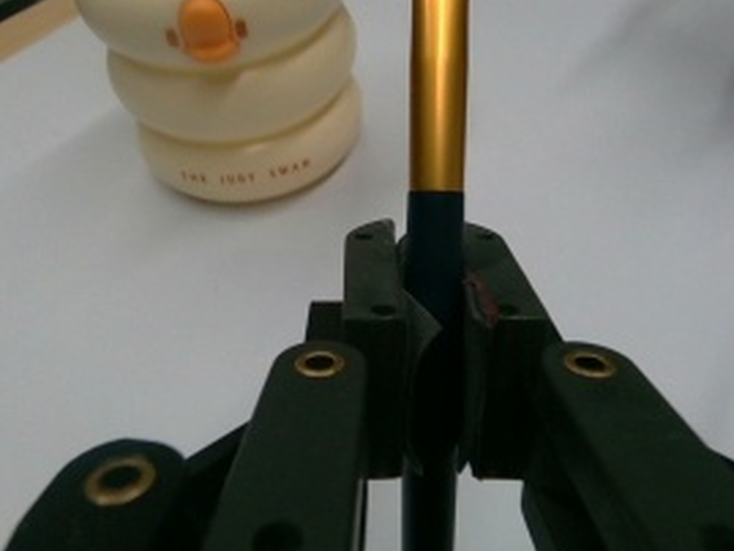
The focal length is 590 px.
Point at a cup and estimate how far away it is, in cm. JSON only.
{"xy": [222, 50], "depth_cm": 19.4}
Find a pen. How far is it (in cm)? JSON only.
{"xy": [437, 66], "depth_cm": 8.5}
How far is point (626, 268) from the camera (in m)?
0.222
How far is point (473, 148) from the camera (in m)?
0.274
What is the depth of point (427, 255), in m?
0.086
